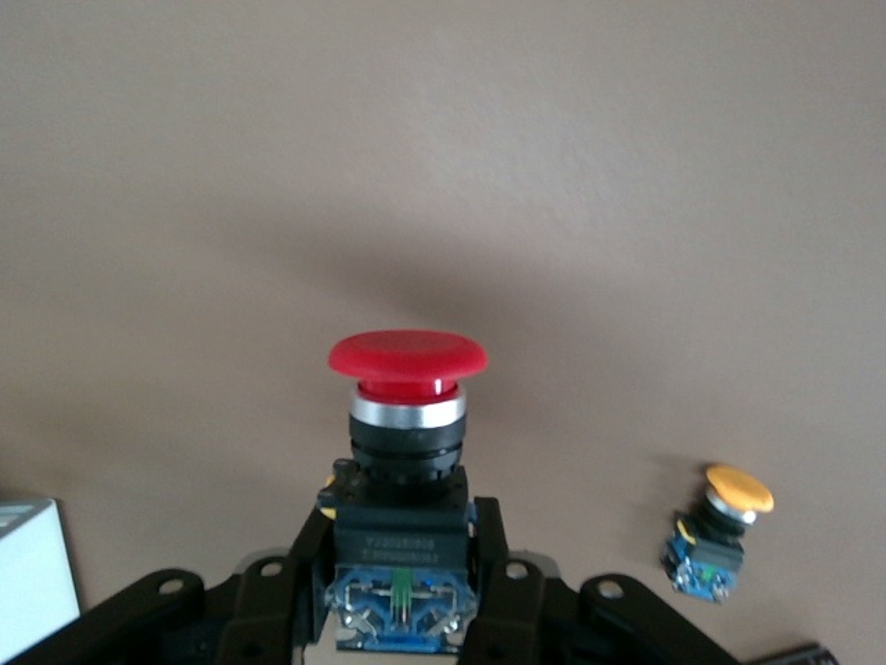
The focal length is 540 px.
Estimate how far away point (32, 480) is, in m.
0.37
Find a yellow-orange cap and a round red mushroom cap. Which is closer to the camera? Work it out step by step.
Yellow-orange cap: at (741, 488), depth ~ 32.2 cm
Round red mushroom cap: at (406, 355), depth ~ 13.0 cm
Depths: 13.0 < 32.2
Closer to the camera: round red mushroom cap
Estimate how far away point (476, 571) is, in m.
0.13
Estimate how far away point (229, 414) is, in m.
0.35
